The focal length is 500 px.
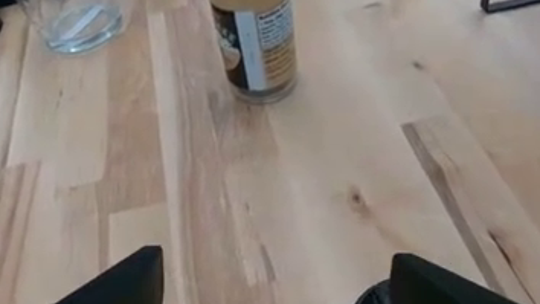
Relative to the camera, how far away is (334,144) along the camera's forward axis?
0.372 meters

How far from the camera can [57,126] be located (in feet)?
1.380

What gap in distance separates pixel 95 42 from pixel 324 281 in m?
0.340

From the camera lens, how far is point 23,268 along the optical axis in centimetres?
32.6

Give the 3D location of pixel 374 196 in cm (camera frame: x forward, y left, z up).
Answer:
(33.7, -6.9, -3.0)

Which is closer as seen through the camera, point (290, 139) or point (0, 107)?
point (290, 139)

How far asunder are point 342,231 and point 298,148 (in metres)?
0.078

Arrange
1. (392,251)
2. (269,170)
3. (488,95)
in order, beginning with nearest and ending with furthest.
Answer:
(392,251)
(269,170)
(488,95)

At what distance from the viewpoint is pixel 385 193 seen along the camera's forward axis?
337mm

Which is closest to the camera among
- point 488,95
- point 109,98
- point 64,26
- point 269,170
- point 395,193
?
point 395,193

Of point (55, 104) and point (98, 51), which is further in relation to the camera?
point (98, 51)

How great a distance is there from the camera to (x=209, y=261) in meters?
0.315

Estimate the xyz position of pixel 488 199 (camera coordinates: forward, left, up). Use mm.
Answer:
(325, -140, -31)

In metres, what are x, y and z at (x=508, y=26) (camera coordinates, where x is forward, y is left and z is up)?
(0.438, -0.200, 0.104)

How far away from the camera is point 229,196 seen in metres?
0.350

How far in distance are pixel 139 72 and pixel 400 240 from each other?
0.923ft

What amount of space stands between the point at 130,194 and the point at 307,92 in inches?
6.46

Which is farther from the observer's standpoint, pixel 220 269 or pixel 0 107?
pixel 0 107

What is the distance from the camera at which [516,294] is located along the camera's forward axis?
0.281 metres

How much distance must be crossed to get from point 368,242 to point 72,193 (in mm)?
221

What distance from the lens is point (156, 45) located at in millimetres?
483

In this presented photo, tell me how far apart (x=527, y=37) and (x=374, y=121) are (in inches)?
6.12

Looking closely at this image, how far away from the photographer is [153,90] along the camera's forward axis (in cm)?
43.7
